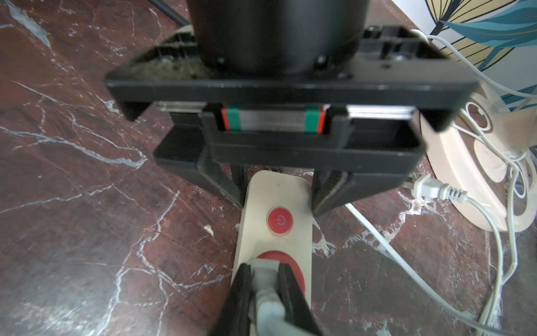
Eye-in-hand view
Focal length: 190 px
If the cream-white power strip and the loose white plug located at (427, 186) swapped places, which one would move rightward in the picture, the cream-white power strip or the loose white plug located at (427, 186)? The cream-white power strip.
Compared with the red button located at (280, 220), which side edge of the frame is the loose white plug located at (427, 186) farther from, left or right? Left.
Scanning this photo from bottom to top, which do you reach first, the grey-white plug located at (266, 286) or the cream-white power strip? The grey-white plug.
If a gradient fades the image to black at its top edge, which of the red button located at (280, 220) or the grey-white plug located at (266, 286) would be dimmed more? The red button.
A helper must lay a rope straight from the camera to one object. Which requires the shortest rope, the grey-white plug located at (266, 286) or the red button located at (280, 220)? The grey-white plug.
